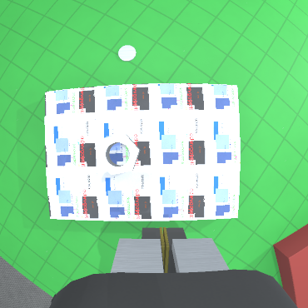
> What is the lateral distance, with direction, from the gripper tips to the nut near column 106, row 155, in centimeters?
left: 5.2 cm
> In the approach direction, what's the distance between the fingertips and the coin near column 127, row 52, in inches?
5.8 in
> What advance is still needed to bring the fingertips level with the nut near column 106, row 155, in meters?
0.100 m
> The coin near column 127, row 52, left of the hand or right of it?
left
